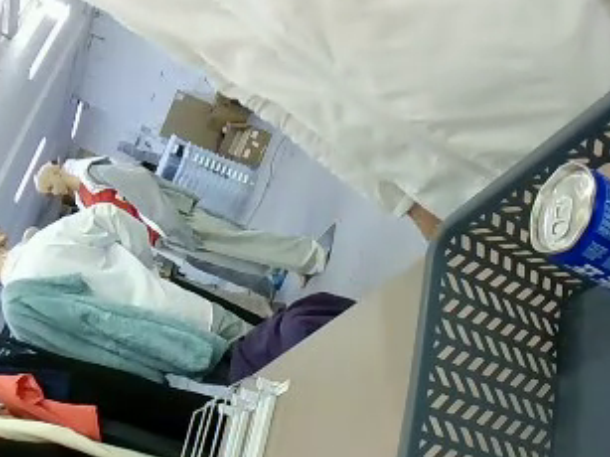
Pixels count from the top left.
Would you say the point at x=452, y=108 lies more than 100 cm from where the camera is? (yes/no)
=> No.
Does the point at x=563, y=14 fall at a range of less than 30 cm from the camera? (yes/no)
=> No.
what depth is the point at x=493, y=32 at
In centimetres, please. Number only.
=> 61.9
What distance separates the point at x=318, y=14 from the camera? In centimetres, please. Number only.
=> 64.5
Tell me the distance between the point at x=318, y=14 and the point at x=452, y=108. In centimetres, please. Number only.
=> 15.4
